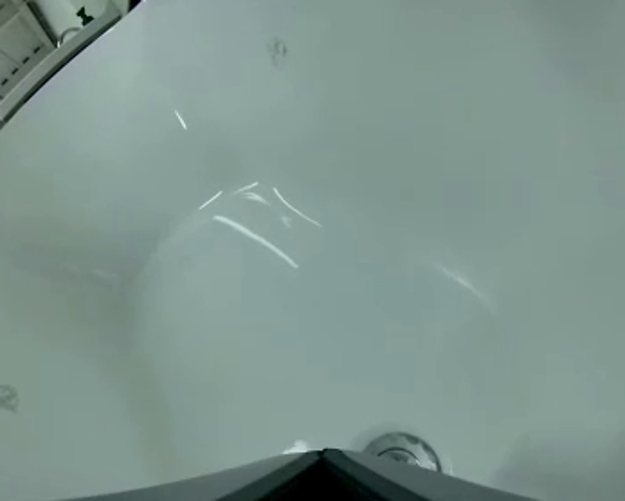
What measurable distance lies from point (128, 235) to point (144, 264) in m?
0.100

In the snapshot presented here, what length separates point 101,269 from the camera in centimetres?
58.0

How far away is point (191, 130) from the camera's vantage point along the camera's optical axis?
2.043 feet

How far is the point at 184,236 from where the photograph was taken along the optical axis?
0.614 meters

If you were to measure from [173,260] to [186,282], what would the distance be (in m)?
0.109

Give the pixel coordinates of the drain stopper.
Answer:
(400, 453)

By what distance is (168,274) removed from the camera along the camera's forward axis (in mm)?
542

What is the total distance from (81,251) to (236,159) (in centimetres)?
44.2

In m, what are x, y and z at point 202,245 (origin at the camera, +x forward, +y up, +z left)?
(0.540, 0.015, 0.220)

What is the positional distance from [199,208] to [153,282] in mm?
209

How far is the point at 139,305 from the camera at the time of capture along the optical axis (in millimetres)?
516

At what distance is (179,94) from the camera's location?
1.885 feet

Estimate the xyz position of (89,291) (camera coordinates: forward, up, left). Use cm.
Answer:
(51.3, -6.2, 49.5)

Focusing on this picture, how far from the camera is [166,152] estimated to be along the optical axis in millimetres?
671

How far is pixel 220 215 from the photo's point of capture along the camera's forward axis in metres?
0.570
